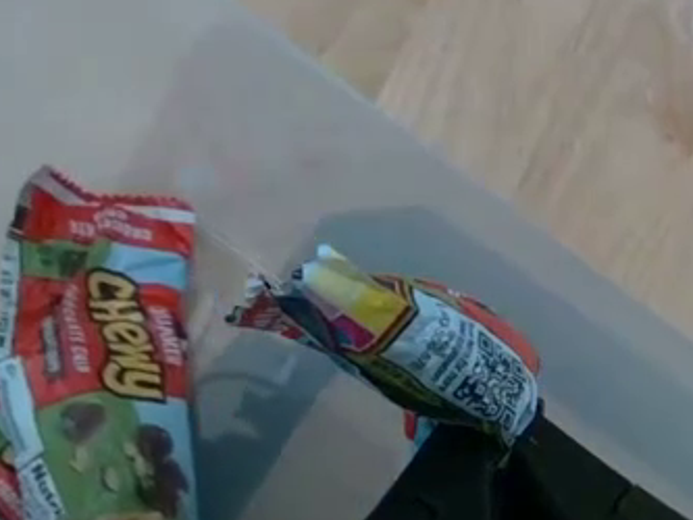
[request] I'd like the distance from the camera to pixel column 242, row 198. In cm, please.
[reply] Close to 17.8 cm.
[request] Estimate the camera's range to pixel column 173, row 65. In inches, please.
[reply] Roughly 7.3 in.
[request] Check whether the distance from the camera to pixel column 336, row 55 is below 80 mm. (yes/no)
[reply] no
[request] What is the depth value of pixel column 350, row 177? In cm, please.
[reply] It's about 18.4 cm away.
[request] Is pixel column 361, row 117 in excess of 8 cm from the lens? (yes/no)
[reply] yes
